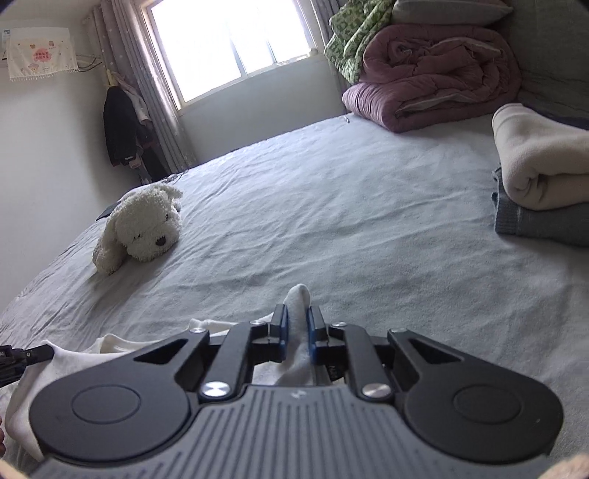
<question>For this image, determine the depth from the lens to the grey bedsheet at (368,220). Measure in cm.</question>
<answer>Close to 31 centimeters.</answer>
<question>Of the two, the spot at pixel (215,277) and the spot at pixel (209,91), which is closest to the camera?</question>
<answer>The spot at pixel (215,277) is closer.</answer>
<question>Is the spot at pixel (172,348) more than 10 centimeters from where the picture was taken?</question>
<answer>no</answer>
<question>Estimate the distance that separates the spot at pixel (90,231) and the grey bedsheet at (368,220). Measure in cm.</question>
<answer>Close to 135 centimeters.</answer>
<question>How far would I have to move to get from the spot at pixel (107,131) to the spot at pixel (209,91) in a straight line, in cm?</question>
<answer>I'd say 101 centimeters.</answer>
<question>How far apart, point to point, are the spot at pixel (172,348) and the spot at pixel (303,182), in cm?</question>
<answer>46 centimeters</answer>
